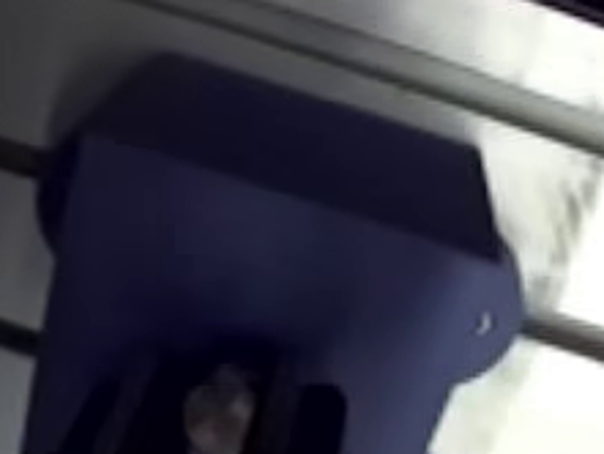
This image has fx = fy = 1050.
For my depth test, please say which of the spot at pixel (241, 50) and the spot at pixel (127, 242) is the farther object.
The spot at pixel (241, 50)

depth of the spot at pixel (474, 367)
24.0 cm

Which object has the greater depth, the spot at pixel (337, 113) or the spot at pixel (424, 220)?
The spot at pixel (337, 113)

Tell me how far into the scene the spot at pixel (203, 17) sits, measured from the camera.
23.9 cm

